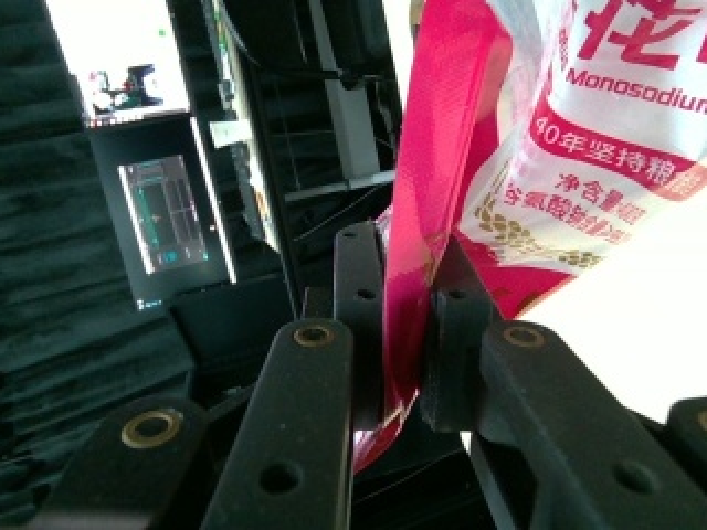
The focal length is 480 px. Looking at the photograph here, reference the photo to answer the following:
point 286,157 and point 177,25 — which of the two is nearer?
point 177,25

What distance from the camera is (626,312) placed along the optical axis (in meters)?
0.321

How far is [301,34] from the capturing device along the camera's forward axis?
4.106 feet

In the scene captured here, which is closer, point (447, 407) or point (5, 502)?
point (447, 407)

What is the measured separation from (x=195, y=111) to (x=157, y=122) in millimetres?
124

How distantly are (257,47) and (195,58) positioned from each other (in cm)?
72.2

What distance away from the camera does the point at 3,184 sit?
5.957 ft

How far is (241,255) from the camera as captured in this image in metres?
1.712

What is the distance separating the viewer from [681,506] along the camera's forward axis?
1.78 inches

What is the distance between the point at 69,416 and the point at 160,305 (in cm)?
74.8

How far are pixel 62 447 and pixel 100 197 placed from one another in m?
1.043

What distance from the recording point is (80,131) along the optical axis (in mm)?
1835

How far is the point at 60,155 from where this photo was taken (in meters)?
1.836

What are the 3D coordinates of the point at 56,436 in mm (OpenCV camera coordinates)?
(-1217, 703, 1975)

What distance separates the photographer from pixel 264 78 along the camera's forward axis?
5.992 ft

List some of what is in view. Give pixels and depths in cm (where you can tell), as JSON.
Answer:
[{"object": "lit screen", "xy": [166, 215], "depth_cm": 161.4}, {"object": "packet", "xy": [604, 122]}]

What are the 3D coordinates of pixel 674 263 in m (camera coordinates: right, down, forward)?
(0.188, -0.001, 0.275)

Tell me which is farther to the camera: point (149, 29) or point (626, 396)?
point (149, 29)
